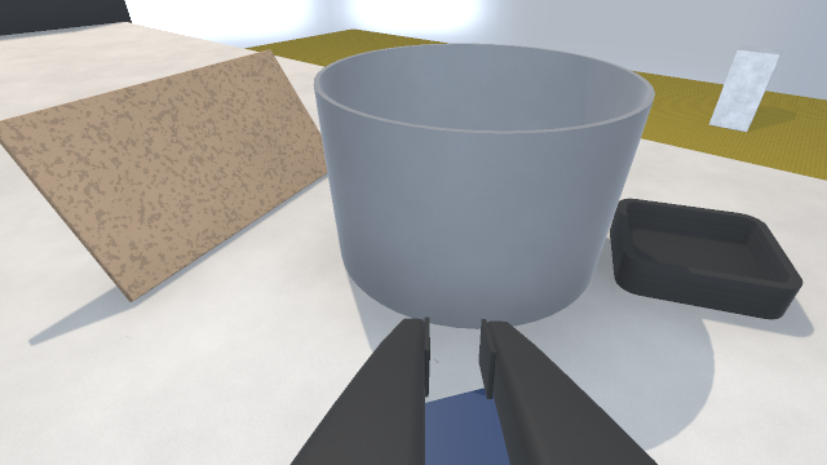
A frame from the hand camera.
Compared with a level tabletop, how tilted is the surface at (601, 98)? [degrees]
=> 88°.
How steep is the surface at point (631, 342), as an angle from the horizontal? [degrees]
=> 0°.
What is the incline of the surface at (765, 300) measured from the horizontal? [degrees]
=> 90°.
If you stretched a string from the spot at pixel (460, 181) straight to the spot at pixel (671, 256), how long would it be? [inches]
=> 5.7 inches.
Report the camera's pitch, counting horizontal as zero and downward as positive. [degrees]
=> 34°.
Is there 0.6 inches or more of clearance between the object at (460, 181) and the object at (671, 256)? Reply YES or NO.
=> NO.
